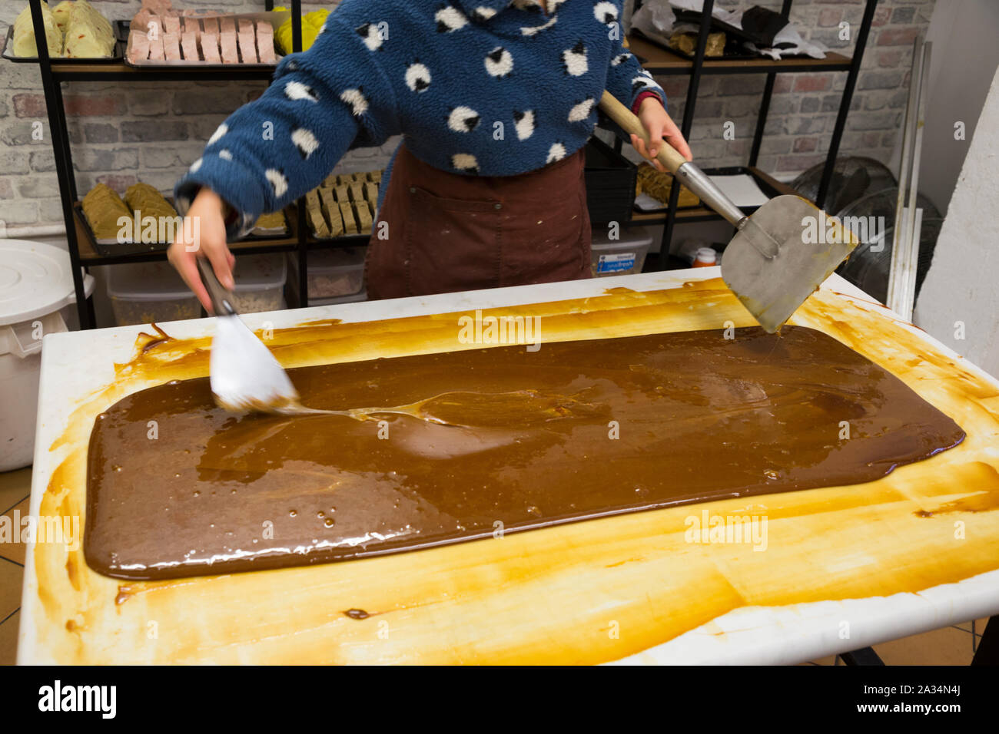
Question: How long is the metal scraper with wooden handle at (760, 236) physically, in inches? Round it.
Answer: Approximately 19 inches.

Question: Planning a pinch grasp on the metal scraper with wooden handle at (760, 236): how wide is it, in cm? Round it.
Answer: Somewhere near 19 centimeters.

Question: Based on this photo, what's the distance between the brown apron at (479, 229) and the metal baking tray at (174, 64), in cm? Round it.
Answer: I get 89 centimeters.

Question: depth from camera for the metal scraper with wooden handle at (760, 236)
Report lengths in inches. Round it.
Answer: The camera is 79 inches from the metal scraper with wooden handle at (760, 236).

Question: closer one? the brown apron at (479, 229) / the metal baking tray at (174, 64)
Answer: The brown apron is closer.

